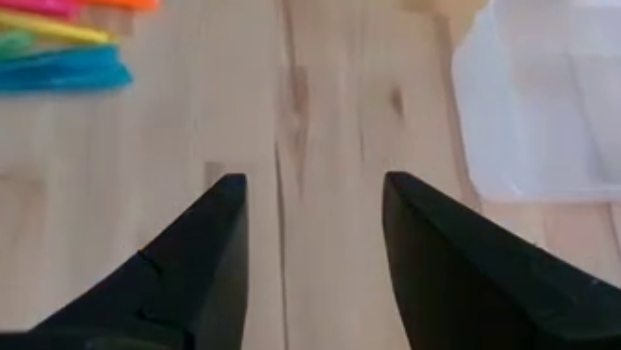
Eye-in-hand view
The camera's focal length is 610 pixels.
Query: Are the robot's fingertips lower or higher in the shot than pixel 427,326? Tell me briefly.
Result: The robot's fingertips are higher in the shot.
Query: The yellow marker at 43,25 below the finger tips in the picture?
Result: No.
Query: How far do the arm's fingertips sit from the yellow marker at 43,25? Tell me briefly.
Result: Around 11.8 inches, I'd say.
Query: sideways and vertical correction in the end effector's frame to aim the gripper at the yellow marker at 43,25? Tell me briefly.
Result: Go 5.8 inches to the left and 1.1 inches down.
